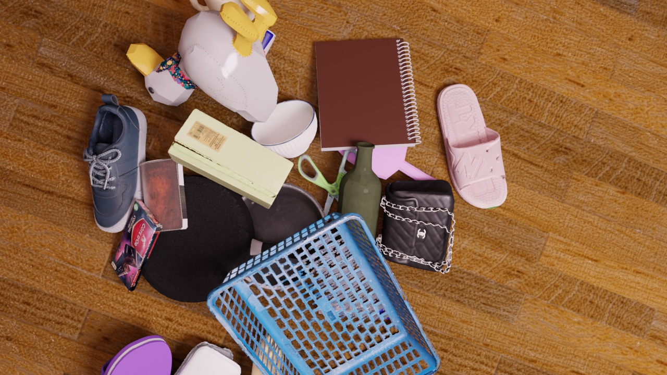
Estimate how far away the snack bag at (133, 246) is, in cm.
82.7
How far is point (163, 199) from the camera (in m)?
0.812
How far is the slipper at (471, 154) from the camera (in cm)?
86.5
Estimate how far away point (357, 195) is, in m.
0.785
